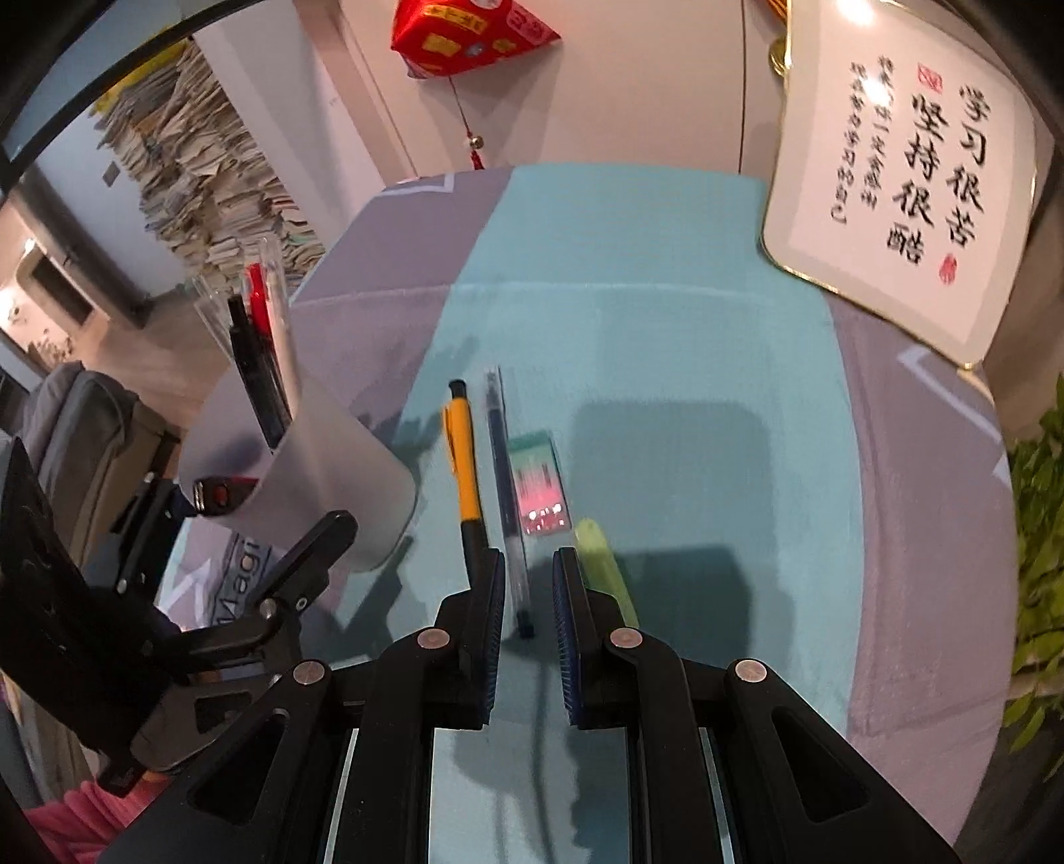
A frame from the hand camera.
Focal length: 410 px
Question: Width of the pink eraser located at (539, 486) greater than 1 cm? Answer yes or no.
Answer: yes

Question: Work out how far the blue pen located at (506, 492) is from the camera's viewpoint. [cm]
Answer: 19.1 cm or so.

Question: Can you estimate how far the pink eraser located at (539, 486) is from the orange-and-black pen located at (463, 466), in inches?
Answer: Looks like 1.6 in.

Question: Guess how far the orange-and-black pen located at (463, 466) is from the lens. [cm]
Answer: Maybe 19.6 cm.

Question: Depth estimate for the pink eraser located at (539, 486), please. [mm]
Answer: It's roughly 180 mm from the lens.

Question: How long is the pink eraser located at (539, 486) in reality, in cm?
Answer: 4.7 cm end to end.

